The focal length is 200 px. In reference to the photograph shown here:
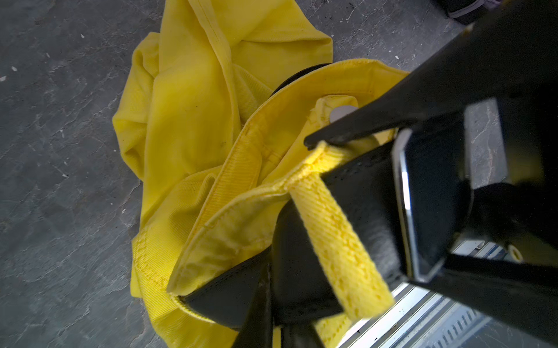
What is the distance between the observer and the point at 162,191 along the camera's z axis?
20.3 cm

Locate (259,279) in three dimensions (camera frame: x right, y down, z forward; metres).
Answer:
(-0.009, 0.047, 0.086)

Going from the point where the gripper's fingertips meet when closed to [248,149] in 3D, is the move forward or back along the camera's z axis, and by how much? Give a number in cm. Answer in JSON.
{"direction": "forward", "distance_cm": 8.9}

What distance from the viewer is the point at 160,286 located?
0.620 ft

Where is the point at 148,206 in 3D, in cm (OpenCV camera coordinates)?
(-13.6, 4.0, 20.4)

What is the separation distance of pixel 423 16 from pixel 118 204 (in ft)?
1.679

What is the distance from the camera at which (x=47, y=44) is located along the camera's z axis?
0.702 feet

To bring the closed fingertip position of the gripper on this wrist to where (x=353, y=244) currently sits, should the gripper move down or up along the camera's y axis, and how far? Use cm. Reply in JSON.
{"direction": "up", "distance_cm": 2.9}

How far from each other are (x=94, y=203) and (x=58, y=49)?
0.541 feet

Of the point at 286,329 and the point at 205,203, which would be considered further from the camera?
the point at 205,203

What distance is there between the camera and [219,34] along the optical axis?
20.1 centimetres

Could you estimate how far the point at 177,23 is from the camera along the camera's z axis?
19.9 centimetres

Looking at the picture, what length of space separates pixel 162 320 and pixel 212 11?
11.41 inches

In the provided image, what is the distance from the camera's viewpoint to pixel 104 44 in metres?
0.225

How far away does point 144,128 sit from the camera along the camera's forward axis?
0.206 m

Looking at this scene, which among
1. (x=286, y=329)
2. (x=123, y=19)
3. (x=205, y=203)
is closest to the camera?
(x=286, y=329)

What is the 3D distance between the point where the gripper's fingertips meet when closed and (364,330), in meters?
0.269

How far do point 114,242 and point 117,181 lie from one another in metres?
0.064

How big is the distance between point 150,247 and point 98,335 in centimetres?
12.1

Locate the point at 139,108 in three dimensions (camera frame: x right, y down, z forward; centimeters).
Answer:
(-14.6, -5.7, 20.5)

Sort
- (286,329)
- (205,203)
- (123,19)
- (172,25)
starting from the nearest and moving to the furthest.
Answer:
(286,329) < (205,203) < (172,25) < (123,19)

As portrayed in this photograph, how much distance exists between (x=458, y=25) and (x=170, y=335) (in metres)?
0.583

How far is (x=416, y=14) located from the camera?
1.043 feet

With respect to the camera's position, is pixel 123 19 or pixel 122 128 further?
pixel 123 19

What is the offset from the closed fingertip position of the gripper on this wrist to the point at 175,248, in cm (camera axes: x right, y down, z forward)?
(-10.3, 2.7, 9.9)

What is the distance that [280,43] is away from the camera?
0.825ft

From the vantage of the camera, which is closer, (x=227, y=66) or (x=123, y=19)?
(x=227, y=66)
